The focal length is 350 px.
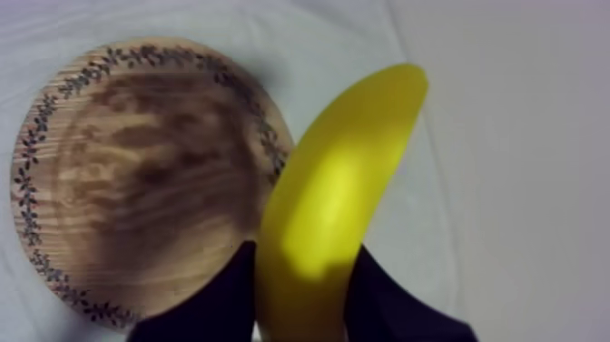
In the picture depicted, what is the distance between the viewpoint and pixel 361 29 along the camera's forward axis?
0.43 meters

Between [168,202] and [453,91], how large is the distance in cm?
36.5

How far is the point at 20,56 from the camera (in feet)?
0.84

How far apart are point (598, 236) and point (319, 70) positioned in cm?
38.9

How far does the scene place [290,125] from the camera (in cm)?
38.5

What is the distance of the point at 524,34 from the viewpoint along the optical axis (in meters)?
0.33

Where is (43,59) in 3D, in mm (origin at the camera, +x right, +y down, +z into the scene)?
(-276, -114, 267)

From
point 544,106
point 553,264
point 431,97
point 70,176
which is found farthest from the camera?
point 431,97

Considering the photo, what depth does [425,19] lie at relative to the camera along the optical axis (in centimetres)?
42.4

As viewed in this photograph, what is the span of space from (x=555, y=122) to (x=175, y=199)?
1.371 ft

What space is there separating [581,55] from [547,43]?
1.64 inches

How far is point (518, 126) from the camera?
1.206 ft

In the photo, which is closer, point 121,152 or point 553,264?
point 121,152

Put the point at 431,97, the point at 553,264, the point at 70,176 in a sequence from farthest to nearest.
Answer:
the point at 431,97
the point at 553,264
the point at 70,176

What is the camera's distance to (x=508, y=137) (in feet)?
1.25

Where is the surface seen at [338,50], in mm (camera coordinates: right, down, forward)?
(29, -148, 413)

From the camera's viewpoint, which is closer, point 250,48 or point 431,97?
point 250,48

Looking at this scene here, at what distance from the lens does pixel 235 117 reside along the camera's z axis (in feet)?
1.16

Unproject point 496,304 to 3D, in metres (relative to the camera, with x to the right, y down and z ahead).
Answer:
(0.273, 0.197, 0.452)

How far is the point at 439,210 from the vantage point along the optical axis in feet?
1.57

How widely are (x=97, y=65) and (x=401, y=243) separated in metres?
0.41

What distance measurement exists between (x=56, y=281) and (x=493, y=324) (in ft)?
1.91

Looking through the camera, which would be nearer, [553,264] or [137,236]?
[137,236]
